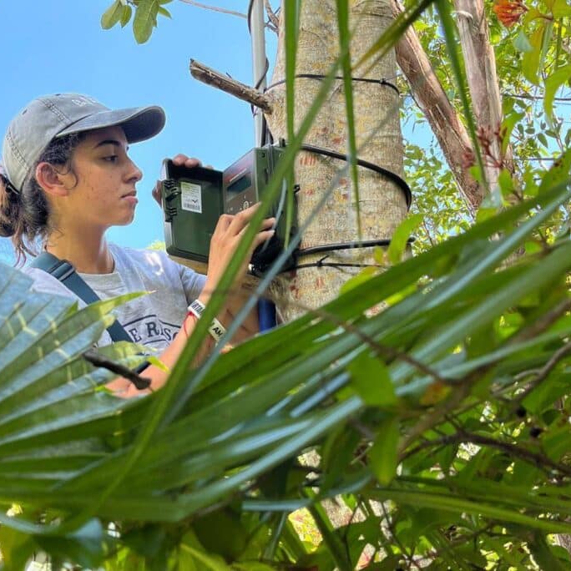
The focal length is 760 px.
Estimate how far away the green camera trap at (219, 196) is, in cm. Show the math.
Edges: (256, 147), (256, 276)
Real size ≈ 21.4 cm
Apparent size = 276 - 147 = 129 px
Depth = focal length · real size / apparent size = 760 · 21.4 / 129 = 126.1 cm
